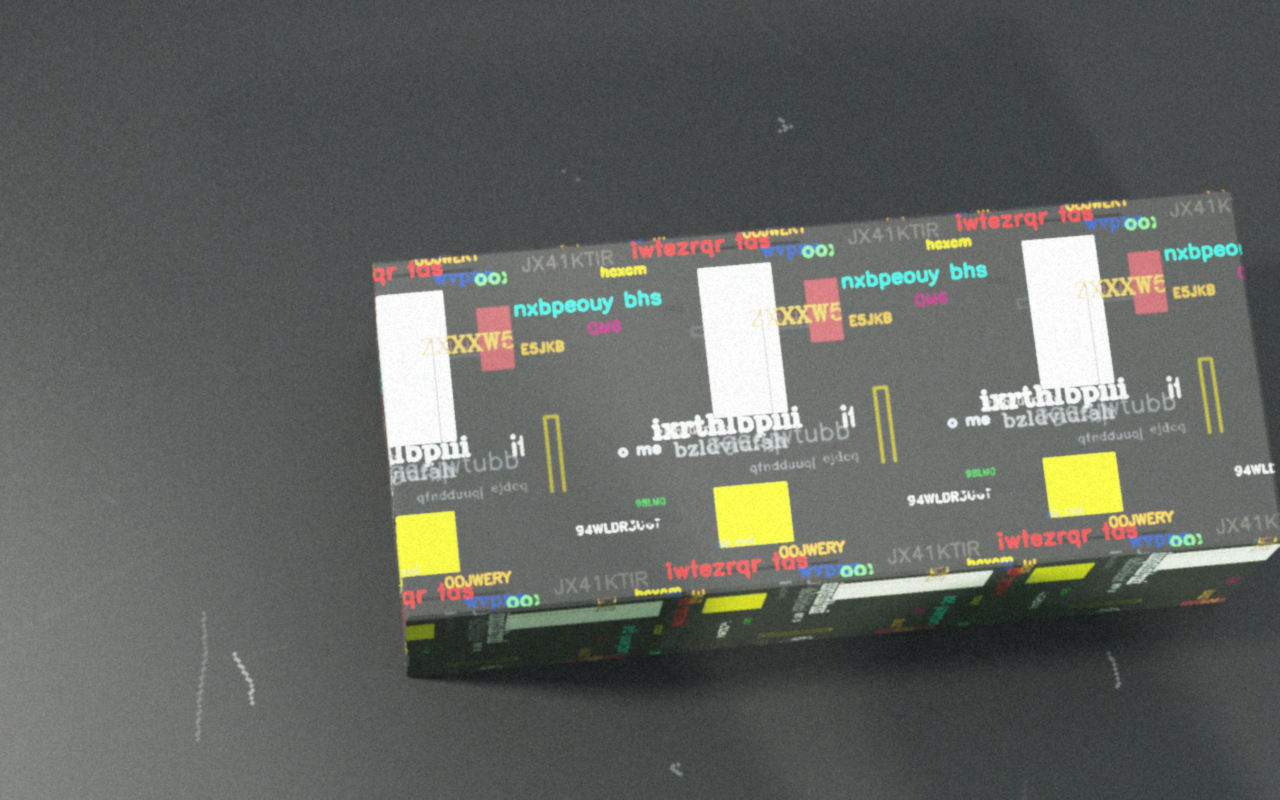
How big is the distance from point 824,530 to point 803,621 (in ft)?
0.141

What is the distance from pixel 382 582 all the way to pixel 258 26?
0.440 feet

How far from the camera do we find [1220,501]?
0.798 m

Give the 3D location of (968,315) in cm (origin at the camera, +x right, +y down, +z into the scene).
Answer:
(6.9, -1.8, 80.5)

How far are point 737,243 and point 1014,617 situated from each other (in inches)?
4.41

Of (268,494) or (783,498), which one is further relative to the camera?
(268,494)

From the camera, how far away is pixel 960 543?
79.3 centimetres

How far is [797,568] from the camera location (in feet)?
2.589

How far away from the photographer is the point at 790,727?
2.778ft

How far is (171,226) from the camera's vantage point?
868 mm

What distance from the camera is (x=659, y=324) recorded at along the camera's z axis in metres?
0.801

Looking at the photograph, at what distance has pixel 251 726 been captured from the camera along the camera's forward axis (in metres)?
0.840

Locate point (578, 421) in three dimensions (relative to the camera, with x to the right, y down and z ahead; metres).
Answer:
(-0.013, 0.004, 0.795)

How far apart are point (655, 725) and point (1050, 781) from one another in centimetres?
8.9

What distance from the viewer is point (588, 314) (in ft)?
2.626

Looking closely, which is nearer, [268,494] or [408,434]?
[408,434]

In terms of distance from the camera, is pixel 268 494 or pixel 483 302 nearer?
pixel 483 302

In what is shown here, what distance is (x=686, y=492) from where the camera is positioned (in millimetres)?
792

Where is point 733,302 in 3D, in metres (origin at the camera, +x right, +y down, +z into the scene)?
(0.020, -0.021, 0.803)

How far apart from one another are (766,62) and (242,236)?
12.8cm

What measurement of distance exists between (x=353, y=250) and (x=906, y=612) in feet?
0.498
